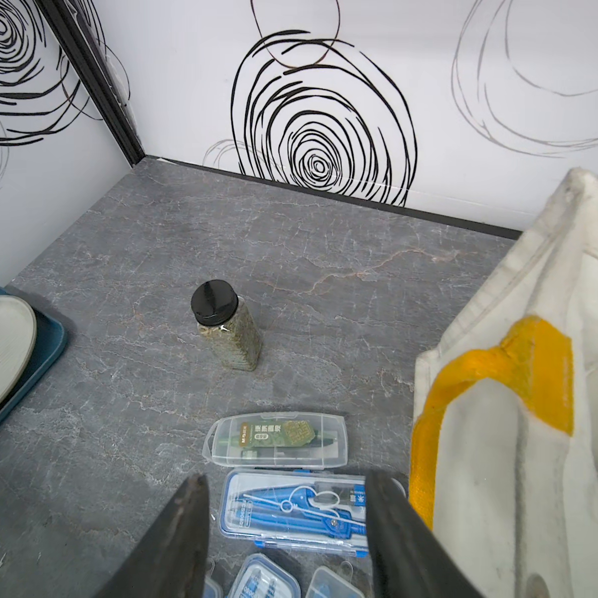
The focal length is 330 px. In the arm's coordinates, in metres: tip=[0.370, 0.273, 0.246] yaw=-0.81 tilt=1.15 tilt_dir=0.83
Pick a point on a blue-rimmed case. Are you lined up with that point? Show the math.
Blue-rimmed case: at (285, 509)
Spot straight below the gripper: (332, 554)
Gap right in the image ≈ -0.037 m
Gap up in the image ≈ 0.029 m
Image right, in the arm's axes = (cos(yaw), sin(yaw)) = (cos(-0.81), sin(-0.81)) = (0.689, -0.724)
Image up, in the arm's axes = (-sin(yaw), cos(yaw)) = (0.724, 0.689)
Move = gap right × image right + gap up × image up = -0.037 × (0.689, -0.724) + 0.029 × (0.724, 0.689) = (-0.004, 0.047) m
Goal = tip + move = (0.370, 0.273) + (-0.004, 0.047) = (0.366, 0.320) m
Length of the move = √((-0.004)² + 0.047²) = 0.047 m
Lined up (within 0.02 m)? 0.047 ≥ 0.02, so no
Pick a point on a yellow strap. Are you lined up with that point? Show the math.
Yellow strap: at (531, 362)
Spot straight below the gripper: (332, 554)
Gap right in the image ≈ 0.091 m
Gap up in the image ≈ 0.043 m
Image right, in the arm's axes = (cos(yaw), sin(yaw)) = (cos(-0.81), sin(-0.81)) = (0.689, -0.724)
Image up, in the arm's axes = (-sin(yaw), cos(yaw)) = (0.724, 0.689)
Move = gap right × image right + gap up × image up = 0.091 × (0.689, -0.724) + 0.043 × (0.724, 0.689) = (0.094, -0.036) m
Goal = tip + move = (0.370, 0.273) + (0.094, -0.036) = (0.464, 0.237) m
Length of the move = √(0.094² + (-0.036)²) = 0.101 m
Lined up (within 0.02 m)? 0.101 ≥ 0.02, so no
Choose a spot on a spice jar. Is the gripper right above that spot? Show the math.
Spice jar: at (225, 322)
Spot straight below the gripper: (332, 554)
Gap right in the image ≈ -0.082 m
Gap up in the image ≈ 0.157 m
Image right, in the arm's axes = (cos(yaw), sin(yaw)) = (cos(-0.81), sin(-0.81)) = (0.689, -0.724)
Image up, in the arm's axes = (-sin(yaw), cos(yaw)) = (0.724, 0.689)
Move = gap right × image right + gap up × image up = -0.082 × (0.689, -0.724) + 0.157 × (0.724, 0.689) = (0.057, 0.168) m
Goal = tip + move = (0.370, 0.273) + (0.057, 0.168) = (0.427, 0.441) m
Length of the move = √(0.057² + 0.168²) = 0.177 m
Lined up (within 0.02 m)? 0.177 ≥ 0.02, so no
